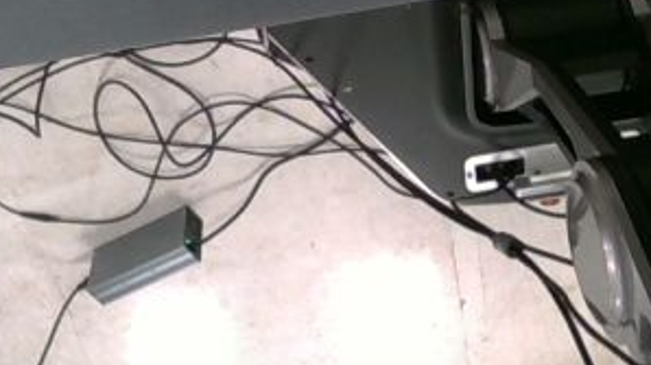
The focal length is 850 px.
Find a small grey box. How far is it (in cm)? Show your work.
Pixel: (140, 256)
Edges: (85, 285), (201, 229)
Size in pixels = sqrt((201 - 85)^2 + (285 - 229)^2) = 129 px
Physical size ≈ 20.5 cm
Depth = focal length * physical size / size in pixels = 850 * 20.5 / 129 = 135.1 cm
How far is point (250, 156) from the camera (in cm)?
125.9
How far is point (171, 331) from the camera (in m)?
1.458
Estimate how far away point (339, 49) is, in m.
0.874
